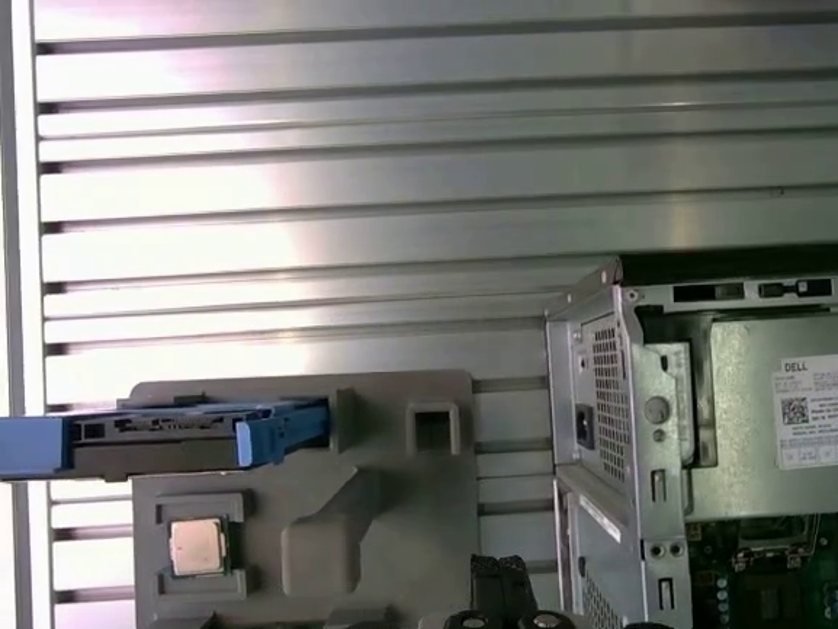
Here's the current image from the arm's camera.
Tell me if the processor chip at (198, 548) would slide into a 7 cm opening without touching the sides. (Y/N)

Y

